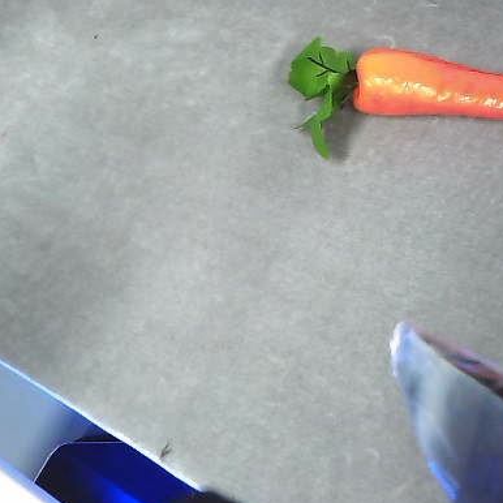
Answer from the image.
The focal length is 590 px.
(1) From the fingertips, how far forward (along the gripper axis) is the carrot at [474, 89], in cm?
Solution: roughly 23.9 centimetres
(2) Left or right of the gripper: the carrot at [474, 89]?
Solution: right
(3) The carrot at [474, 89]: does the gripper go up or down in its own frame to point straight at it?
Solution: up
